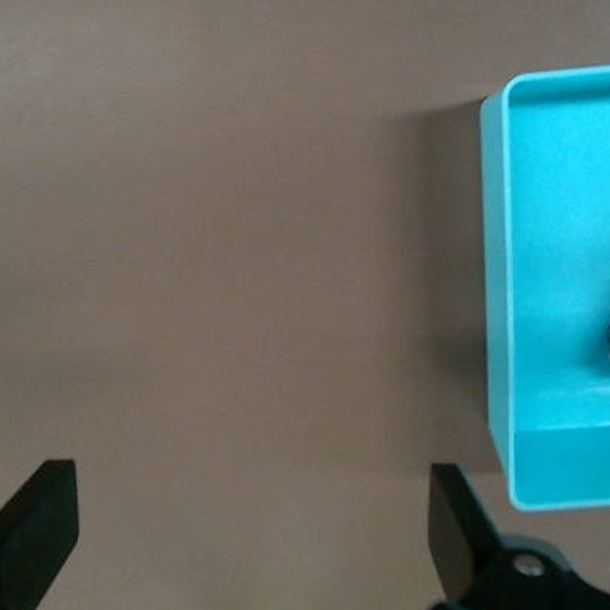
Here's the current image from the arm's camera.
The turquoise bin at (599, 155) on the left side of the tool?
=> No
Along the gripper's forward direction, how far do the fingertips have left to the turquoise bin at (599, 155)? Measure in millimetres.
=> 302 millimetres
